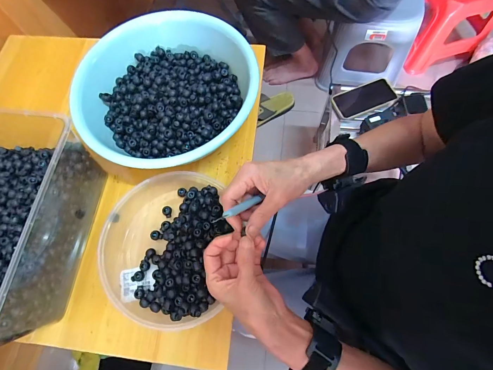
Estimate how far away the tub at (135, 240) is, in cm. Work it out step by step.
Edges: (169, 172), (168, 331)
Actual size across the view ≈ 25.2 cm
Apparent size = √((169 − 168)² + (331 − 172)²) = 159 px
Focal length ≈ 270 px
Distance = focal length × actual size / apparent size = 270 × 25.2 / 159 = 42.8 cm
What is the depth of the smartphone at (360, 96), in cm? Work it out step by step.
Edges: (334, 110), (392, 89)
Actual size across the view ≈ 16.5 cm
Apparent size = √((392 − 334)² + (110 − 89)²) = 62 px
Distance = focal length × actual size / apparent size = 270 × 16.5 / 62 = 71.9 cm
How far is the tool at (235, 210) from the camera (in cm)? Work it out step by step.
Edges: (212, 223), (264, 195)
Actual size across the view ≈ 6.4 cm
Apparent size = √((264 − 212)² + (223 − 195)²) = 59 px
Distance = focal length × actual size / apparent size = 270 × 6.4 / 59 = 29.3 cm
